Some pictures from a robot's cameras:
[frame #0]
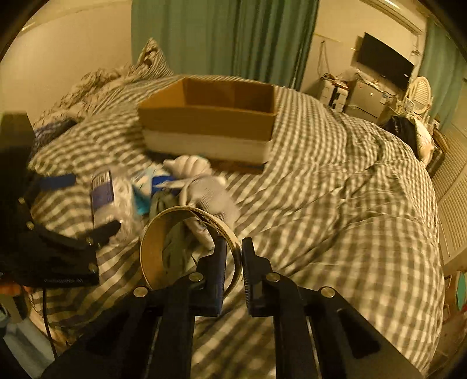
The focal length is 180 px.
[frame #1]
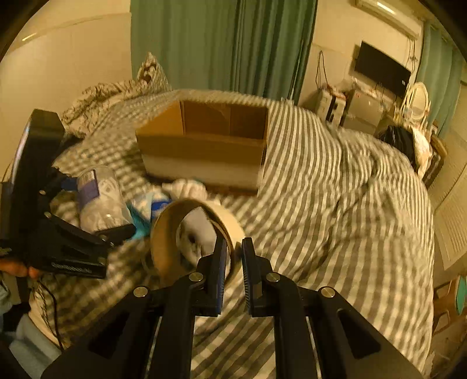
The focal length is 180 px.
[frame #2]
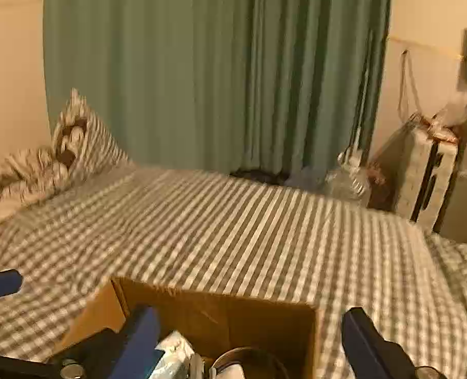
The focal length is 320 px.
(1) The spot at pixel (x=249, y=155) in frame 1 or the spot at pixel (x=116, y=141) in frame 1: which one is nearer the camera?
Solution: The spot at pixel (x=249, y=155) in frame 1
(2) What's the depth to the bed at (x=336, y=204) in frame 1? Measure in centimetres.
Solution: 32.0cm
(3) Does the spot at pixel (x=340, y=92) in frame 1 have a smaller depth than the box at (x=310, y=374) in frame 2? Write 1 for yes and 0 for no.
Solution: 0
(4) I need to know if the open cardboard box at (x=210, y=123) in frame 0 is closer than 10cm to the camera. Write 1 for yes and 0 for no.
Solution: 0
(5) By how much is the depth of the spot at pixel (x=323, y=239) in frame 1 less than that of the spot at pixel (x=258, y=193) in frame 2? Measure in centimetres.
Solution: 40.0cm
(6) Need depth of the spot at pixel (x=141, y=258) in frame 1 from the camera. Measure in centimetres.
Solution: 22.2cm
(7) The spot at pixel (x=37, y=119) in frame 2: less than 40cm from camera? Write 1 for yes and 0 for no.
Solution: 0
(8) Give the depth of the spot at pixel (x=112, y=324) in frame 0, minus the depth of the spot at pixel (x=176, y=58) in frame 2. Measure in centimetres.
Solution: -137.1cm
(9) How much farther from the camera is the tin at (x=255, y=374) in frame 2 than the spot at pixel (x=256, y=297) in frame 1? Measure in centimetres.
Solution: 23.2cm
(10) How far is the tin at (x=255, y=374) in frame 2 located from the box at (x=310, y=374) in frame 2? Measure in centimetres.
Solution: 10.8cm
